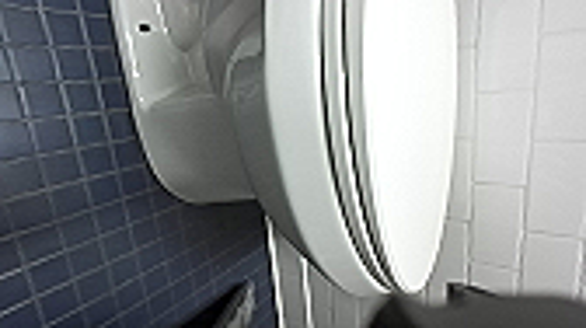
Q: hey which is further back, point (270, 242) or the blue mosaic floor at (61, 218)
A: Point (270, 242)
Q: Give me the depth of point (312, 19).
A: 10.2in
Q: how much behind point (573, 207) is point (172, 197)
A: 6.5in
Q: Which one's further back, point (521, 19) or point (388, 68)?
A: Point (521, 19)
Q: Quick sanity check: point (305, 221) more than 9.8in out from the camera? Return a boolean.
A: True
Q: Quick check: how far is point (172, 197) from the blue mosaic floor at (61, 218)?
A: 7.8in
